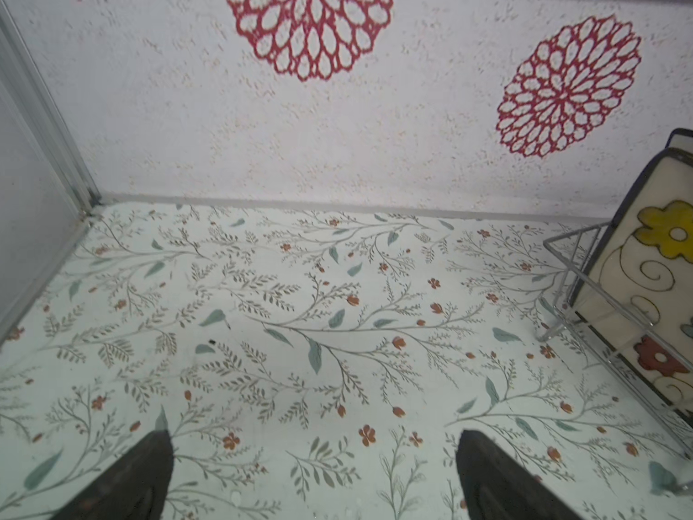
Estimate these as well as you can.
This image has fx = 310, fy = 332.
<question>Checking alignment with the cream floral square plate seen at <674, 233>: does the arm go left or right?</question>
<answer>right</answer>
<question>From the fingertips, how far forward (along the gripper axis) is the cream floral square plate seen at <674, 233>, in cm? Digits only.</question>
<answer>15.2</answer>
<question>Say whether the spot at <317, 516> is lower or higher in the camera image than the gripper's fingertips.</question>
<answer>lower</answer>
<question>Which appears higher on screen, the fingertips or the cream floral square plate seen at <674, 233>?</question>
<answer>the cream floral square plate seen at <674, 233></answer>
